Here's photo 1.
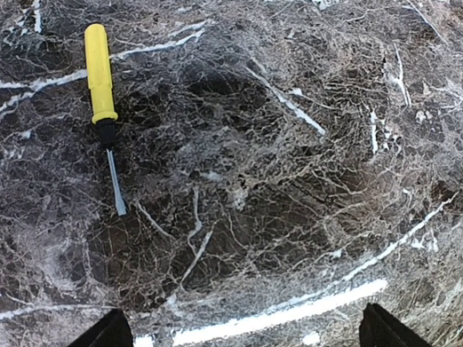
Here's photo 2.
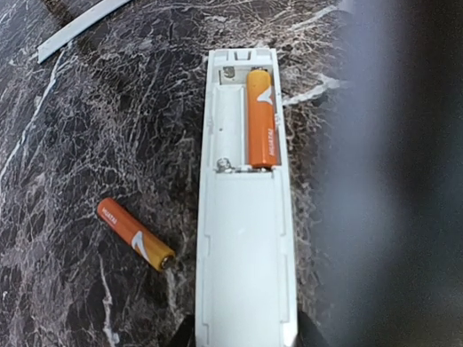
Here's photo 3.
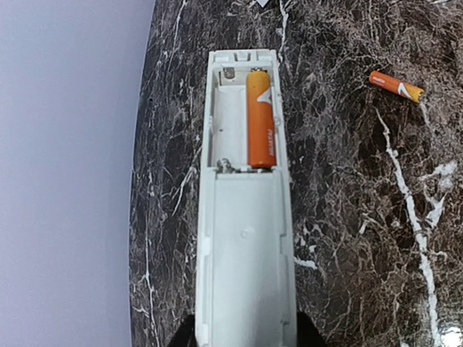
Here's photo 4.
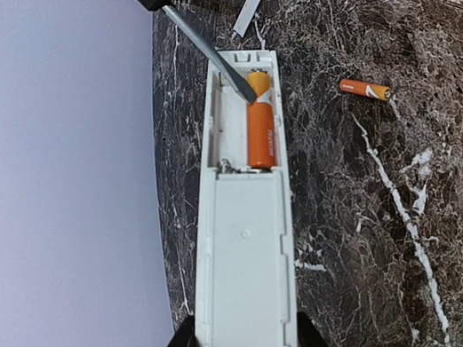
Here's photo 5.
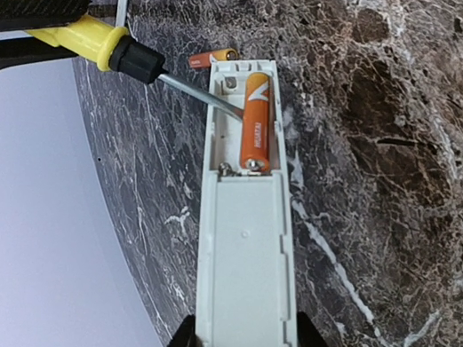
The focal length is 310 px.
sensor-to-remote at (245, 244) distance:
0.089 metres
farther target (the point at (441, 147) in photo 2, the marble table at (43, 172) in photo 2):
the marble table at (43, 172) in photo 2
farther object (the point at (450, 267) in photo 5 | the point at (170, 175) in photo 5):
the point at (170, 175) in photo 5
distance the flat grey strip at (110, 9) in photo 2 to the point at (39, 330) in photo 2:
0.240 metres
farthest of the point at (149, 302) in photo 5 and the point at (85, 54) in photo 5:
the point at (149, 302) in photo 5
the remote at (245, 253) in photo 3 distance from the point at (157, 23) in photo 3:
0.604 metres
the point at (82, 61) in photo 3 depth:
0.531 metres
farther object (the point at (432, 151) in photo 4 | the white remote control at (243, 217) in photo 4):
the point at (432, 151) in photo 4
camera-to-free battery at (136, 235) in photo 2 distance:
0.119 metres
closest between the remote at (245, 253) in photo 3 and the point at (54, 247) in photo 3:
the remote at (245, 253) in photo 3
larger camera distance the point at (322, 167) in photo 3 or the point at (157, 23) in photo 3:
the point at (157, 23) in photo 3
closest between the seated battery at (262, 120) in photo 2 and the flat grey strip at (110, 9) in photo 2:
the seated battery
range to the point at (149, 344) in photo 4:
0.540 metres
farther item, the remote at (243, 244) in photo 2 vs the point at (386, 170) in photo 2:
the point at (386, 170) in photo 2
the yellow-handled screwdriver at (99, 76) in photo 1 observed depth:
0.198 metres
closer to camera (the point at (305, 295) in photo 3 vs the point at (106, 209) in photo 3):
the point at (305, 295) in photo 3
